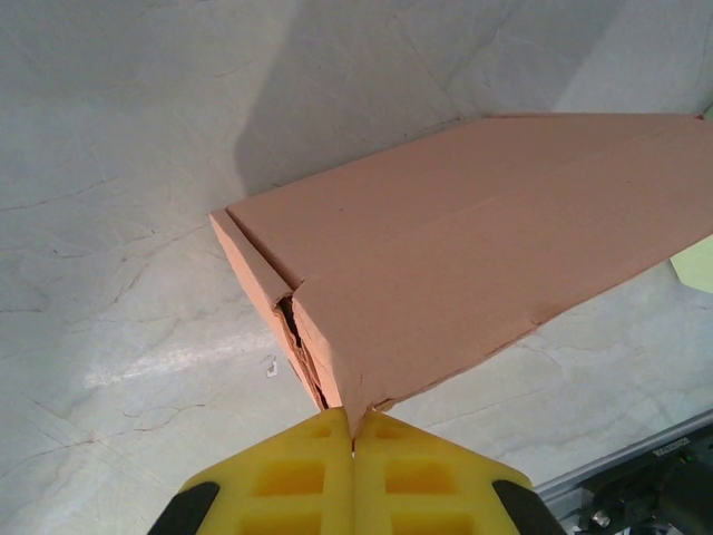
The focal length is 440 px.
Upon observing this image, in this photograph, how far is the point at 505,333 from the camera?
8.3cm

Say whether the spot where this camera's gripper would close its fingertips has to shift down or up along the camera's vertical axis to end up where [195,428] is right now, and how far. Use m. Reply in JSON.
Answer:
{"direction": "down", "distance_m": 0.046}

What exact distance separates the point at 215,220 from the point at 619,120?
0.511 feet

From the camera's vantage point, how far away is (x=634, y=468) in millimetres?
376

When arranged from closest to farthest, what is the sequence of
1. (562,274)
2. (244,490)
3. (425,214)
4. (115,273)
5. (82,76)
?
(244,490) < (562,274) < (425,214) < (82,76) < (115,273)

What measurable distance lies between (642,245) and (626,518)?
16.16 inches

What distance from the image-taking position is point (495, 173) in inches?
5.57

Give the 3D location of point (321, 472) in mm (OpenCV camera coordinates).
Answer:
(-5, 32, 69)

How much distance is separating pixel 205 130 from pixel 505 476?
170 mm

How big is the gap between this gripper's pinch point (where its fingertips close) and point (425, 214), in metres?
0.062

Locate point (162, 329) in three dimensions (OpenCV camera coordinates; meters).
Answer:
(-0.086, 0.028, 0.199)

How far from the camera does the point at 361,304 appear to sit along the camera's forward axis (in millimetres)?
93

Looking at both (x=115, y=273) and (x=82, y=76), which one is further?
(x=115, y=273)

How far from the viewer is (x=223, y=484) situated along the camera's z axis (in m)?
0.062

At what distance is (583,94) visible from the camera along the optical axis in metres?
0.249

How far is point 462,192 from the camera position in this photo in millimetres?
132

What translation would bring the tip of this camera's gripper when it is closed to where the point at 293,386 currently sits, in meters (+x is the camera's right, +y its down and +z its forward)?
(-0.031, 0.028, 0.141)

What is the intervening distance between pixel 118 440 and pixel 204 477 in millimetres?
176

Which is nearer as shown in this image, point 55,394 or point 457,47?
point 55,394

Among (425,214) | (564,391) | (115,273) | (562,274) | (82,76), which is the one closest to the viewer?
(562,274)

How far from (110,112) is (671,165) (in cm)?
19.2

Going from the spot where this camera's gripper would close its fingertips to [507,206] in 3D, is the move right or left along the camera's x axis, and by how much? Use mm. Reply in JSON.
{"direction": "right", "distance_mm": 42}

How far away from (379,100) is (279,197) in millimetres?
71

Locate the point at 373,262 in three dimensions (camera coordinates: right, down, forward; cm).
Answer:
(0.6, -0.2, 10.6)

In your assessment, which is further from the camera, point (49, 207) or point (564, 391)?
point (564, 391)

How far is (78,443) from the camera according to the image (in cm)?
20.0

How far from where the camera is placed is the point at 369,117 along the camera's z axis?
206 mm
